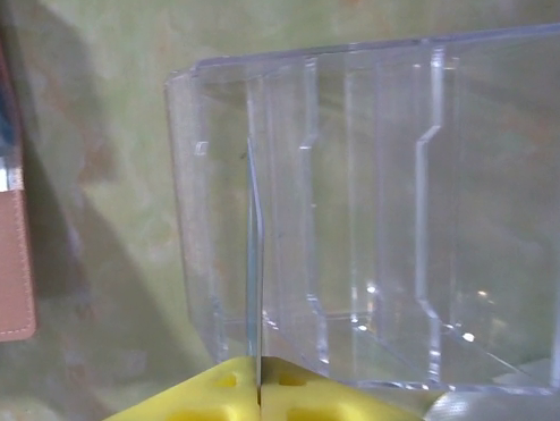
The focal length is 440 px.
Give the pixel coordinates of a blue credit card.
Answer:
(255,262)

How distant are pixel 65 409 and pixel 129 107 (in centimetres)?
14.1

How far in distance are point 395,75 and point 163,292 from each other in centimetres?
12.9

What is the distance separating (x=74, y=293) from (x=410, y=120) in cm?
15.8

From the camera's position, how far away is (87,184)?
17.7 centimetres

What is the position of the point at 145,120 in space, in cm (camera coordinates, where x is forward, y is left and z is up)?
(17.3, 5.4, 3.6)

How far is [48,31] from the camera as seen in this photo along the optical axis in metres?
0.164

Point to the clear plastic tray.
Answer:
[383, 205]

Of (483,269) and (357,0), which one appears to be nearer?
(357,0)

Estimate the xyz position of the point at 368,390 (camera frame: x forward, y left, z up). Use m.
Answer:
(0.201, -0.040, -0.081)

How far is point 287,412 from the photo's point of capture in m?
0.069

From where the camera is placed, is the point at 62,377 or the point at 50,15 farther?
the point at 62,377

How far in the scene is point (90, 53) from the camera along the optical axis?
0.166m

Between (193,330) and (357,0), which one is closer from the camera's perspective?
(357,0)

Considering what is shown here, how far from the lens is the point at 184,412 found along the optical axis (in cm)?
7.0

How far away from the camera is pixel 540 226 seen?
189 mm

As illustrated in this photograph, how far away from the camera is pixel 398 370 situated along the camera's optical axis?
19.8 centimetres

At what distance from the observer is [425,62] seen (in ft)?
0.565

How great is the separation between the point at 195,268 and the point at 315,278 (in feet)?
0.166
